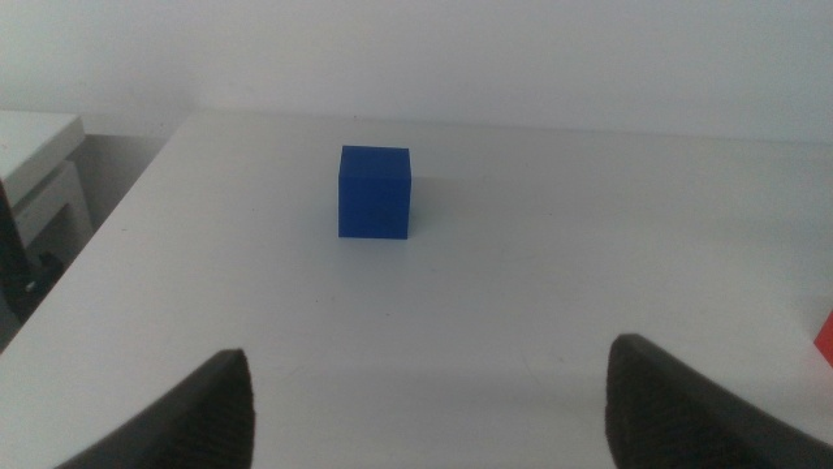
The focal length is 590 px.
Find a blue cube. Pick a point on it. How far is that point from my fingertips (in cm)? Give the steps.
Where the fingertips would meet: at (435, 388), depth: about 11.9 cm
Blue cube: at (374, 173), depth: about 41.3 cm
Ahead = object depth - fingertip depth = 41.3 - 11.9 = 29.4 cm
Right of the fingertips: about -3.3 cm
Down from the fingertips: about -7.4 cm
Total distance = sqrt(ahead^2 + right^2 + down^2) = sqrt(29.4^2 + (-3.3)^2 + (-7.4)^2) = 30.5 cm
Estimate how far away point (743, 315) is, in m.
0.39
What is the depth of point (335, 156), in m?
0.55
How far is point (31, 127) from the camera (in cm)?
55.6
